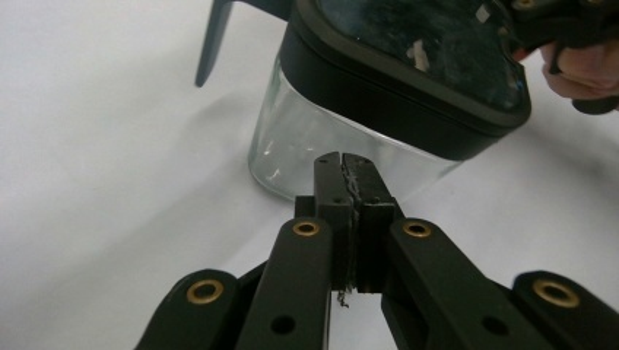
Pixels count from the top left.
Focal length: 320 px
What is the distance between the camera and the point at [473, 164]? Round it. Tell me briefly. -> The camera is 8in from the point at [473, 164].
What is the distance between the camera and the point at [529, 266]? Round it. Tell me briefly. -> The camera is 7in from the point at [529, 266].
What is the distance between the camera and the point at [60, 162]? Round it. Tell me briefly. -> The camera is 5in from the point at [60, 162].
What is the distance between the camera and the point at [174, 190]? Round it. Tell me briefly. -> The camera is 5in from the point at [174, 190].
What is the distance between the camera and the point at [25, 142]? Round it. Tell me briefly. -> The camera is 5in from the point at [25, 142].
